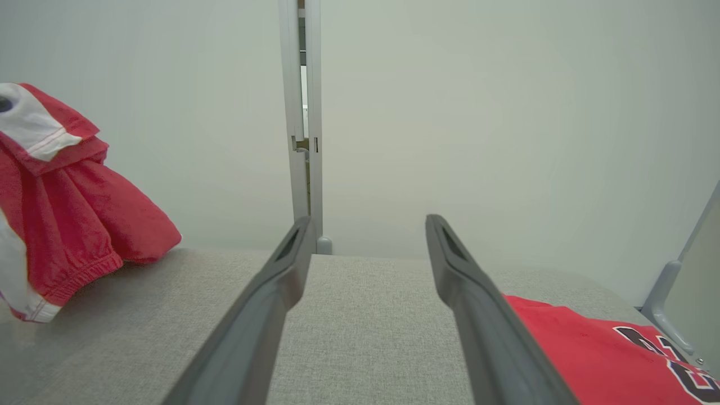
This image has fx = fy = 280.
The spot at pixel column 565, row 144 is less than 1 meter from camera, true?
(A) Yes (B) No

A

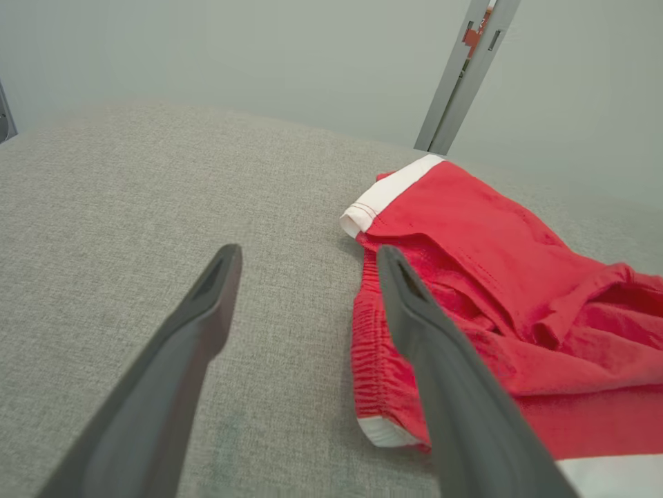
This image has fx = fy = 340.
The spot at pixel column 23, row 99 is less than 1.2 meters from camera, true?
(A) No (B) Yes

B

